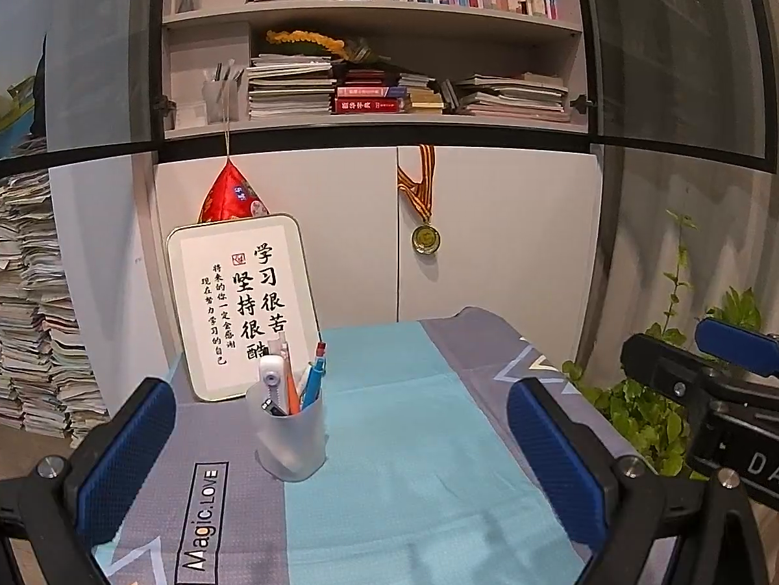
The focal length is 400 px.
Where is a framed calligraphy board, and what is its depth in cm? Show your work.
Location: (244, 314)
Endpoints: (178, 318), (311, 292)
Apparent size = sqrt((311 - 178)**2 + (318 - 292)**2) = 136 px
Physical size ~ 18.8 cm
Distance = focal length * physical size / apparent size = 400 * 18.8 / 136 = 55.3 cm
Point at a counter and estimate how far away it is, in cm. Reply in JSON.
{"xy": [409, 493], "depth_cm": 34.5}
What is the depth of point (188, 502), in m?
0.326
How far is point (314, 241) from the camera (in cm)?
82.9
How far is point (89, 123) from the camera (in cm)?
64.6
